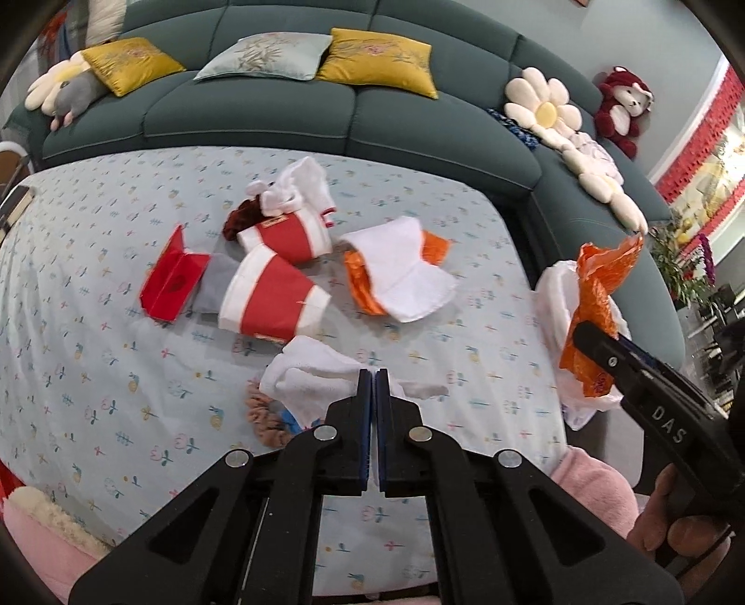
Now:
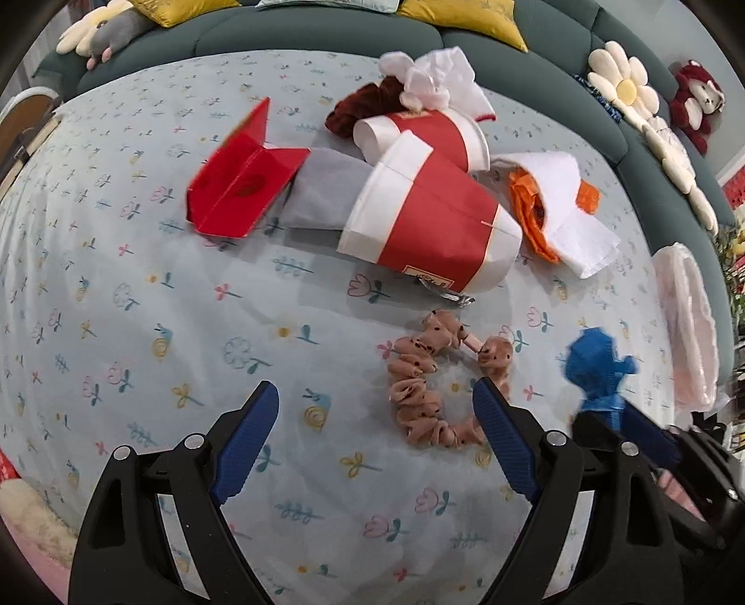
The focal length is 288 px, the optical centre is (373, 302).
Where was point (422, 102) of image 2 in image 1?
[280, 210]
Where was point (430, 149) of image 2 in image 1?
[272, 255]
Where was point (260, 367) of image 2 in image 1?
[187, 394]
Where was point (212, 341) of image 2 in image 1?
[161, 381]
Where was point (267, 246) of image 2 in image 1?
[188, 324]
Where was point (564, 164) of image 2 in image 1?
[401, 231]
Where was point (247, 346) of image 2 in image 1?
[179, 383]
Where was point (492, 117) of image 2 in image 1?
[332, 210]
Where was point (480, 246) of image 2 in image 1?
[295, 317]
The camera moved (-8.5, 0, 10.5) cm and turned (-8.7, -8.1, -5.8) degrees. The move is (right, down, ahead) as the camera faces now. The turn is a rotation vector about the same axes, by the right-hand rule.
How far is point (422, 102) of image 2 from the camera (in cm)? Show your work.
Match in image 1: (280, 210)
Lens distortion: too large to triangulate
Estimated depth ≈ 17.6 cm
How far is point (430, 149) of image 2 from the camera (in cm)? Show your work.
Match in image 1: (272, 255)
Lens distortion: too large to triangulate
Estimated depth ≈ 14.7 cm
